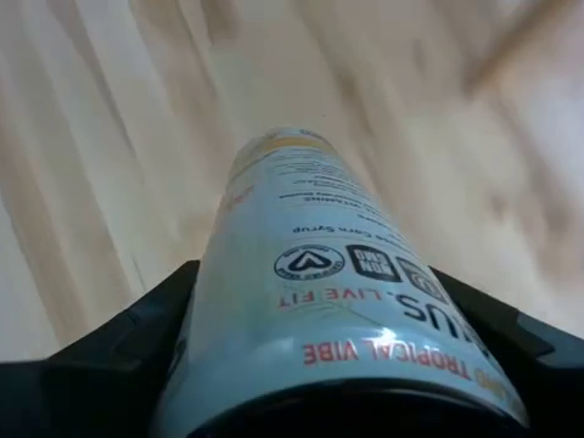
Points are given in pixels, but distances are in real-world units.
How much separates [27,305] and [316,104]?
29.9 centimetres

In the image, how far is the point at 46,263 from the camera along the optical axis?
0.329 metres

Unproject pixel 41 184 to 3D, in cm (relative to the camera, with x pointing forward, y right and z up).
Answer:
(33.7, -21.9, 3.0)

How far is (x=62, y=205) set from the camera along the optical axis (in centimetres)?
33.4

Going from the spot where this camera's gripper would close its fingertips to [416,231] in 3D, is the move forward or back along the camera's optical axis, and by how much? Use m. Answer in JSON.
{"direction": "forward", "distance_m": 0.214}

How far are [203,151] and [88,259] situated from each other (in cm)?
13.4

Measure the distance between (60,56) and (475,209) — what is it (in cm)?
38.7

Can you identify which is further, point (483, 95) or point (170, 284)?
point (483, 95)

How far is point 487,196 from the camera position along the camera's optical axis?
325 millimetres

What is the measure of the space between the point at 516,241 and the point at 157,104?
1.054 feet

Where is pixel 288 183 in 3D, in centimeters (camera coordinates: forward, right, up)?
(10.2, -0.1, 0.9)

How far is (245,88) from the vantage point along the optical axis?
0.342 meters

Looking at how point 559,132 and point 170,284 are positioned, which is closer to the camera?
point 170,284

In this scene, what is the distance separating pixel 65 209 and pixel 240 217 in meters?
0.301

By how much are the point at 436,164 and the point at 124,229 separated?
0.873 ft

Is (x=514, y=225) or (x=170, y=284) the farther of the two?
(x=514, y=225)

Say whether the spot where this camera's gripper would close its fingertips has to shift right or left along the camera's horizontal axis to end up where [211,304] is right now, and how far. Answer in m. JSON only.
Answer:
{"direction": "left", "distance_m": 0.022}

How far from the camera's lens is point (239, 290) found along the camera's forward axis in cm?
6.8

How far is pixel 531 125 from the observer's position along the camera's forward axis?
331 millimetres

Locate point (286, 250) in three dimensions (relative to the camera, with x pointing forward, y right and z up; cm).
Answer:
(7.3, -0.1, -0.6)

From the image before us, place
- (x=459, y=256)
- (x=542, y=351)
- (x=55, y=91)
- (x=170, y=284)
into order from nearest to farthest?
(x=542, y=351) → (x=170, y=284) → (x=459, y=256) → (x=55, y=91)

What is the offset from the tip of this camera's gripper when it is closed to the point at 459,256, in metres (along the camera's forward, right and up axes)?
(0.211, 0.126, -0.012)

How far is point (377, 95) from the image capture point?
0.338 meters

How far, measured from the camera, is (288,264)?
0.069 meters

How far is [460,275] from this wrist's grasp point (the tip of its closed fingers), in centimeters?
24.6

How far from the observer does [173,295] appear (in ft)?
0.272

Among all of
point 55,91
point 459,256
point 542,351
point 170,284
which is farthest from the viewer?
point 55,91
